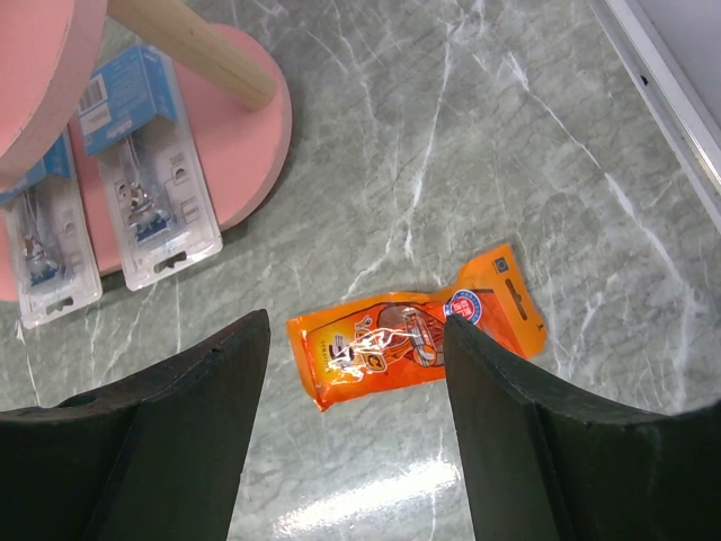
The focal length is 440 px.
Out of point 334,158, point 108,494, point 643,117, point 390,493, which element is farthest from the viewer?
point 334,158

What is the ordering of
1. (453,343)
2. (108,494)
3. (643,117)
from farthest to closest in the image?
(643,117) > (453,343) > (108,494)

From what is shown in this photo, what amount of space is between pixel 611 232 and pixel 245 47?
1.003ft

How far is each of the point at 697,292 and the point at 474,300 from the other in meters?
0.134

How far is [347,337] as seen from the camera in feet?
1.049

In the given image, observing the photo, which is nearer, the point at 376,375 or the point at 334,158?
the point at 376,375

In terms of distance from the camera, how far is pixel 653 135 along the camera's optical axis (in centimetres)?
28.0

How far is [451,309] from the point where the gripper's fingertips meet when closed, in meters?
0.149

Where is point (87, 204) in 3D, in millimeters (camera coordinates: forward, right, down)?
(401, -257, -58)

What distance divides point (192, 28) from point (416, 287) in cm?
21.9

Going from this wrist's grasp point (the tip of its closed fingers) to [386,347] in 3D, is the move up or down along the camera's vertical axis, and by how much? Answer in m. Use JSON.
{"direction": "down", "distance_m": 0.037}

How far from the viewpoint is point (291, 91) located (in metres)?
0.371

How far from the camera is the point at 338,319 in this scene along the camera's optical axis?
329 millimetres

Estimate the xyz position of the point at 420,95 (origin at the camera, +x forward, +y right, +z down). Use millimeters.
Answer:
(333, 39, -130)

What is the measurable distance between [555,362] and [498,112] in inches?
6.97

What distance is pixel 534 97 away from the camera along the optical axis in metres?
0.305

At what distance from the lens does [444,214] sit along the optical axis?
0.322 m

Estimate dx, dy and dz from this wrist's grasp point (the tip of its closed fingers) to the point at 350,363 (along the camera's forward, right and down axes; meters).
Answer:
(0.168, -0.007, 0.050)

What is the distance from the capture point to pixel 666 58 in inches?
11.51

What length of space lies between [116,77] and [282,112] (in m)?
0.154

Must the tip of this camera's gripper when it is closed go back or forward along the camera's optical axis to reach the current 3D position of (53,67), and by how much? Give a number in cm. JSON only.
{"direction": "forward", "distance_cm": 3.5}

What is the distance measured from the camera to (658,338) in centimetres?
27.3

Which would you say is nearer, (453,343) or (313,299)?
(453,343)

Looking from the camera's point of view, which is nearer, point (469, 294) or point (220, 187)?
point (469, 294)

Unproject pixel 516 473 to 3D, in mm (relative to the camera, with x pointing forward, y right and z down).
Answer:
(74, 25, 35)

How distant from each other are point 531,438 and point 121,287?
44.0cm

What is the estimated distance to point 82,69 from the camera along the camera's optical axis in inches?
7.59
